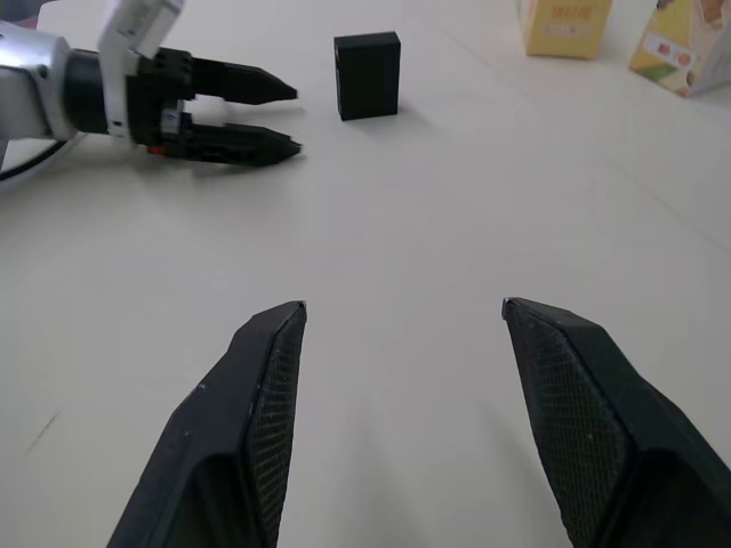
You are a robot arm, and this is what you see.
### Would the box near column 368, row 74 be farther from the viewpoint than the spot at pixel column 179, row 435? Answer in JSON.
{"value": true}

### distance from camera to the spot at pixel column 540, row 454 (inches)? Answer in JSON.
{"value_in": 3.3}

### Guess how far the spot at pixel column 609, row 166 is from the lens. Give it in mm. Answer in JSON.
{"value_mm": 303}

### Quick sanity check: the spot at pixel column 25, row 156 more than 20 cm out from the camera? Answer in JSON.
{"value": true}

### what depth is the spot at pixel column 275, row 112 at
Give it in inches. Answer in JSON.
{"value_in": 13.7}

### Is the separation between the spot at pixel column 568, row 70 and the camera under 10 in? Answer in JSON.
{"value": false}

